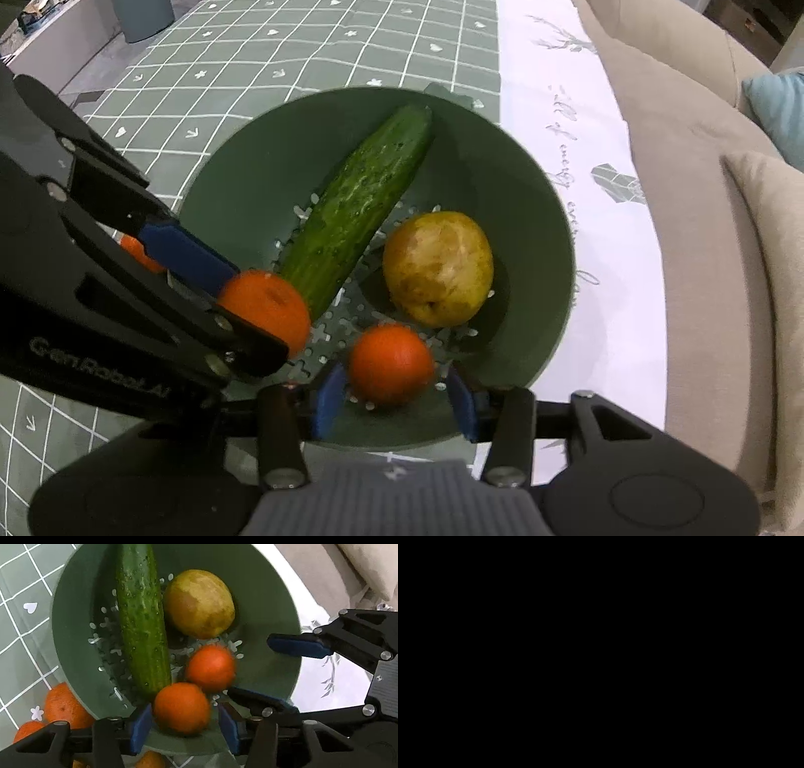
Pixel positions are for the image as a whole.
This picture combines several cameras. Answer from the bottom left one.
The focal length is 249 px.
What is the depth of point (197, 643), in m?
0.251
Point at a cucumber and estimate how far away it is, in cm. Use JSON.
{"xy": [142, 613], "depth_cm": 18.3}
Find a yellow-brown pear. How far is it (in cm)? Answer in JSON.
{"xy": [200, 603], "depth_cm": 20.1}
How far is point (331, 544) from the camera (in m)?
0.393
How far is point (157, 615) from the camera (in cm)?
19.1
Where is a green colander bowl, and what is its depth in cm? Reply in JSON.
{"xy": [267, 577], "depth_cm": 21.5}
